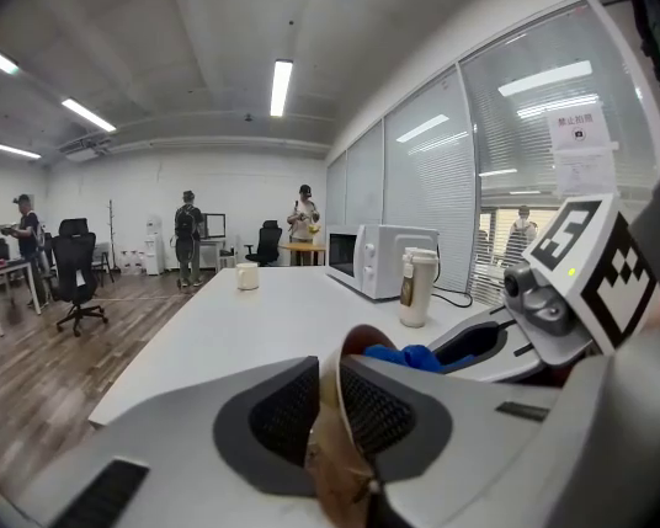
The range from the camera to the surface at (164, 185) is 2.68m.
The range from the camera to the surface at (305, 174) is 3.68m.
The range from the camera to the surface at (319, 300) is 0.59m.
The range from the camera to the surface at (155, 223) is 2.72m.
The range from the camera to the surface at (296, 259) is 2.69m.
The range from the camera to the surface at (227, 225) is 3.23m.
